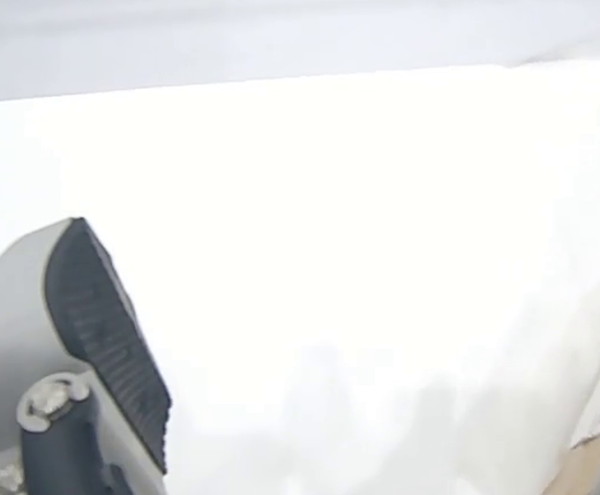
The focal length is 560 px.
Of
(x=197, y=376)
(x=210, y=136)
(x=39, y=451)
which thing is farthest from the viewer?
(x=210, y=136)

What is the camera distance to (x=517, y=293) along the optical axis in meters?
0.249

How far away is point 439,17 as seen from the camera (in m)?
1.344

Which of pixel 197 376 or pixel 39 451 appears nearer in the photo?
pixel 39 451

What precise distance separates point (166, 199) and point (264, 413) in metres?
0.121

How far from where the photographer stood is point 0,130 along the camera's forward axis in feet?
1.039

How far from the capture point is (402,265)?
0.260 meters

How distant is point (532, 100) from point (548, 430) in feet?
0.615

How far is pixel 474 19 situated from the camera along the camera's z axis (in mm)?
1335

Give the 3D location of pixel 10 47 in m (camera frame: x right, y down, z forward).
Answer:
(-0.671, -0.464, 1.332)

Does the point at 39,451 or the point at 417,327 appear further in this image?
the point at 417,327

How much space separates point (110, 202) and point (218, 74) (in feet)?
3.441

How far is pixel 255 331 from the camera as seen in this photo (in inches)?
9.83

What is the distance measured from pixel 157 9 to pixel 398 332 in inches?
53.63

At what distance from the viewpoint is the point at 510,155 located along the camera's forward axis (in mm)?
288

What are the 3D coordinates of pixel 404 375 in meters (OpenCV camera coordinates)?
(0.045, 0.055, 0.234)

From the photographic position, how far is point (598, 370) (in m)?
0.228

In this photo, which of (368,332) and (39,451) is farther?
(368,332)

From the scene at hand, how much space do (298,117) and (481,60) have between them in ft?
3.624

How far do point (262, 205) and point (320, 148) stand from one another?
47mm

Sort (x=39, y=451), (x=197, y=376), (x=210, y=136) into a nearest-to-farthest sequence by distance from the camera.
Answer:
(x=39, y=451) → (x=197, y=376) → (x=210, y=136)

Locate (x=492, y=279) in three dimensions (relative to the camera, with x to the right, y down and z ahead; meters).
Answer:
(0.091, 0.015, 0.253)

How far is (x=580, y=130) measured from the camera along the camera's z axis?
0.961 feet
